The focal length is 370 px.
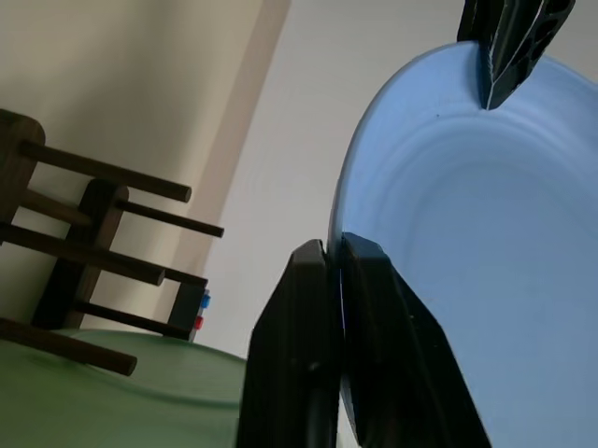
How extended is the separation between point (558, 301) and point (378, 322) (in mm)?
116

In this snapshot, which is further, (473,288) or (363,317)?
(473,288)

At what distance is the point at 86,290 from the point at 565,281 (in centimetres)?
29.3

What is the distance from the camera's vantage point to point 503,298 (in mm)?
130

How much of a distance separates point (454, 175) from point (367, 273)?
0.299ft

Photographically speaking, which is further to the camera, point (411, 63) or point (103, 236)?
point (103, 236)

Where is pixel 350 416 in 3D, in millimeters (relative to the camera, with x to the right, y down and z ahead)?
(12, 42, 79)

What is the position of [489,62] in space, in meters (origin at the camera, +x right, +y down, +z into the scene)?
(0.077, -0.063, 0.143)

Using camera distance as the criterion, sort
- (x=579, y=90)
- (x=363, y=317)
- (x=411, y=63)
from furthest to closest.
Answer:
(x=579, y=90), (x=411, y=63), (x=363, y=317)

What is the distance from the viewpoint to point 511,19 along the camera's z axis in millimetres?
133

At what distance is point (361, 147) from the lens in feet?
0.341

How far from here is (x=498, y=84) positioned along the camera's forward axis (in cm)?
15.0

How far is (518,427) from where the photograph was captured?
0.368 ft

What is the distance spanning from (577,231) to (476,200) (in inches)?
2.39

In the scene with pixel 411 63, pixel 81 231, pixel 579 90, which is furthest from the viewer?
pixel 81 231

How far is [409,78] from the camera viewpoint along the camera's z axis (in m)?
0.122

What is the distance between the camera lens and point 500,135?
163 millimetres

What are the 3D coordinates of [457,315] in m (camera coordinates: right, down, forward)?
(0.054, 0.031, 0.121)

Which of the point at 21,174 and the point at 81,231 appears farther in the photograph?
the point at 81,231

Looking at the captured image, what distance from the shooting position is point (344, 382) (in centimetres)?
7.7

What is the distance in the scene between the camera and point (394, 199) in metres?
0.127

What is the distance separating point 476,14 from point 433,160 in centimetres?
5.7

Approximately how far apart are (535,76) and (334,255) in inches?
5.53
